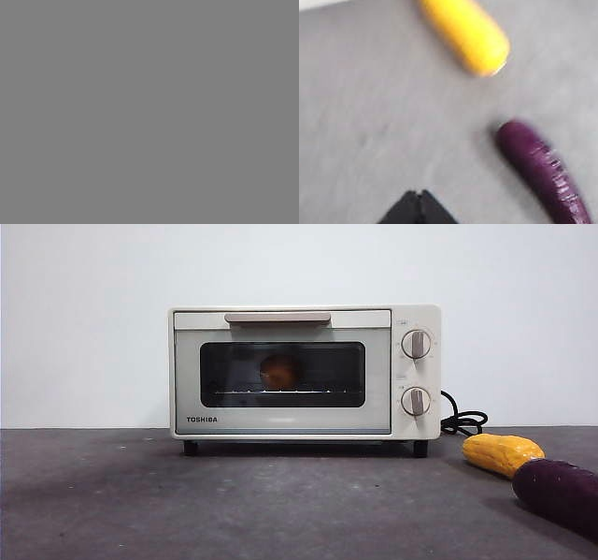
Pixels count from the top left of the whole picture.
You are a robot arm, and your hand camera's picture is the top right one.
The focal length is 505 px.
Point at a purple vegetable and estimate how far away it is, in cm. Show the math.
Pixel: (550, 184)
Endpoints: (541, 204), (572, 181)
Size in pixels = sqrt((572 - 541)**2 + (204 - 181)**2) = 39 px
Real size ~ 4.0 cm
Distance = focal length * real size / size in pixels = 505 * 4.0 / 39 = 51.8 cm
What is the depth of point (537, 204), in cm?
52.6
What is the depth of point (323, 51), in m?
0.490
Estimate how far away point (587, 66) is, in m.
0.675
